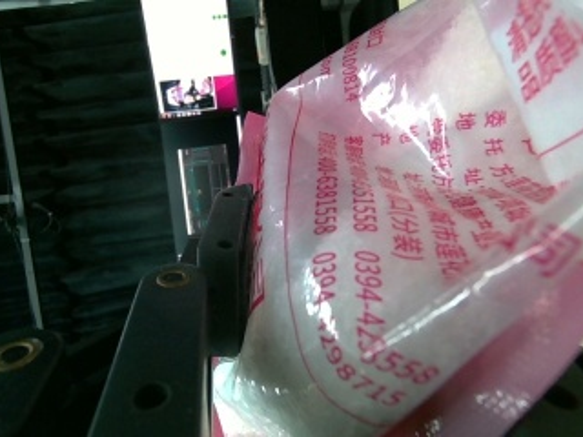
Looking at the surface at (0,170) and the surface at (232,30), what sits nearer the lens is the surface at (232,30).
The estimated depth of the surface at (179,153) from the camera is 260 cm.
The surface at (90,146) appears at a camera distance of 286 cm.
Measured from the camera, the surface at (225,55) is 243 cm away.
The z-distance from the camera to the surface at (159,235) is 298 cm.
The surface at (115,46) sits 277 cm from the camera.
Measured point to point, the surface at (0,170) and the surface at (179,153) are 144 cm apart.
